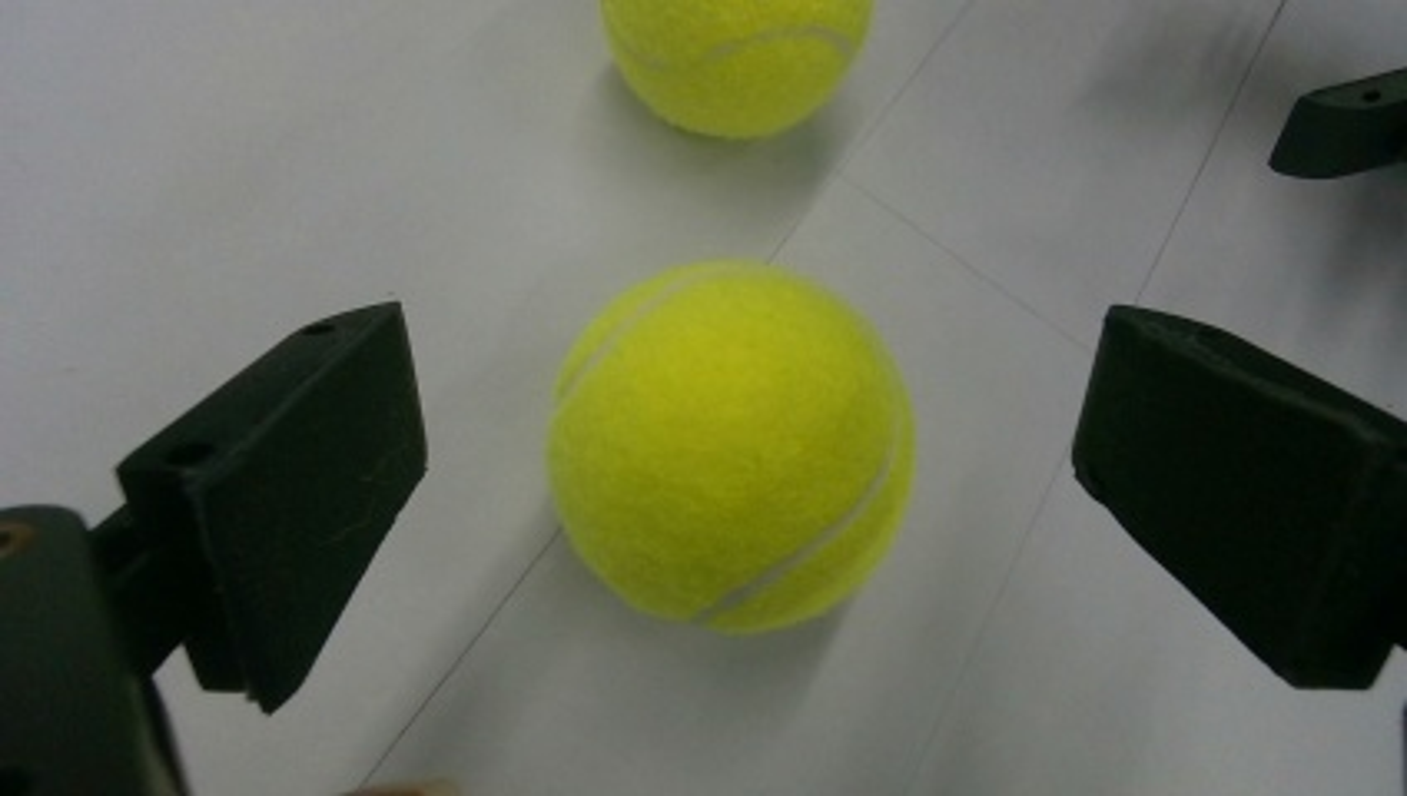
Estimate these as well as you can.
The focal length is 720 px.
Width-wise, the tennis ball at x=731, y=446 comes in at two inches.
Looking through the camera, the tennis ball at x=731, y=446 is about four inches away.
